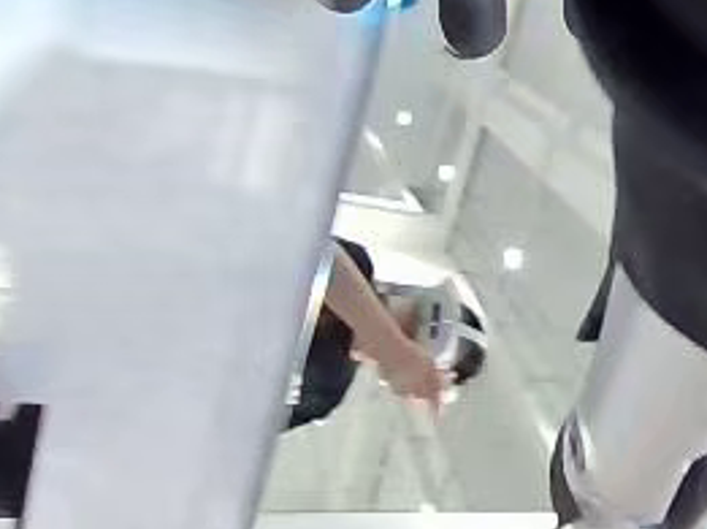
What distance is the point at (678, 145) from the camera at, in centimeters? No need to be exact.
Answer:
9 centimeters.
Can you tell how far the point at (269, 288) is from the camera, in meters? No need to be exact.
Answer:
0.50 meters.
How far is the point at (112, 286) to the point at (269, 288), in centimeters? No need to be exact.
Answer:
8 centimeters.
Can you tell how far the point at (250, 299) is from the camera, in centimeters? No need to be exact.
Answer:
50 centimeters.
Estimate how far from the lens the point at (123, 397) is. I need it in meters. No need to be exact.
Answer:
0.51 meters.
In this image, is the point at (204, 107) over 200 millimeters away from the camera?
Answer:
Yes.
